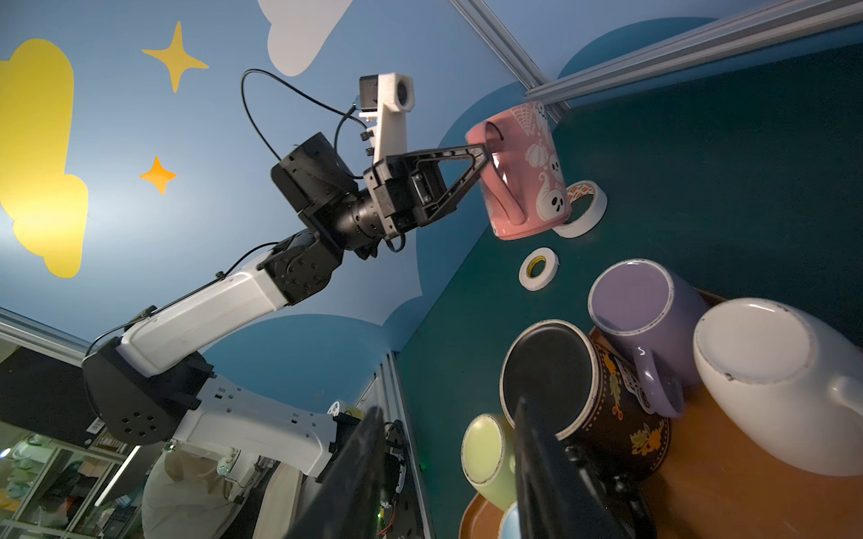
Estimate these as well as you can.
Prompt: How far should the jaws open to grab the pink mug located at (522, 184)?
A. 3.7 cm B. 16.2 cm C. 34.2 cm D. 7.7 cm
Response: D. 7.7 cm

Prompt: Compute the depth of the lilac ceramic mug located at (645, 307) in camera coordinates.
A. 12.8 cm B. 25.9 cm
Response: B. 25.9 cm

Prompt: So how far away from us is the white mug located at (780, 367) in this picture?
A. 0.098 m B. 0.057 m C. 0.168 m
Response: C. 0.168 m

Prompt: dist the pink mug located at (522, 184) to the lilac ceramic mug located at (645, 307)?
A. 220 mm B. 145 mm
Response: B. 145 mm

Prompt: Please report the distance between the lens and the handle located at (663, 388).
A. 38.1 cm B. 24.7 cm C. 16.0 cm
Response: B. 24.7 cm

